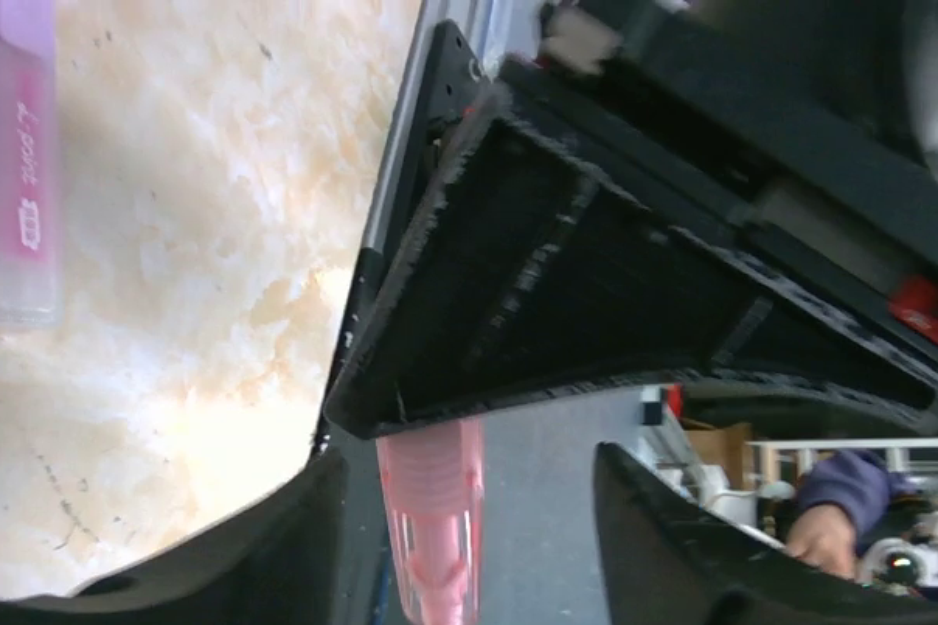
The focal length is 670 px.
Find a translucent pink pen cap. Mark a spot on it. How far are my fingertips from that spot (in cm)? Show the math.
Where the fingertips would meet: at (473, 460), depth ≈ 14.9 cm
Translucent pink pen cap: at (432, 459), depth ≈ 15.9 cm
Ahead = object depth - fingertip depth = 15.9 - 14.9 = 1.0 cm
Right of the fingertips ≈ -1.0 cm
Down from the fingertips ≈ 0.1 cm
Total distance = sqrt(ahead^2 + right^2 + down^2) = sqrt(1.0^2 + (-1.0)^2 + 0.1^2) = 1.4 cm
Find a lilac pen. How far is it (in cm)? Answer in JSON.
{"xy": [3, 31], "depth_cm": 17.3}
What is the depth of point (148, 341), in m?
0.223
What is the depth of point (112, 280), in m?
0.213
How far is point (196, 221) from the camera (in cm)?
24.4
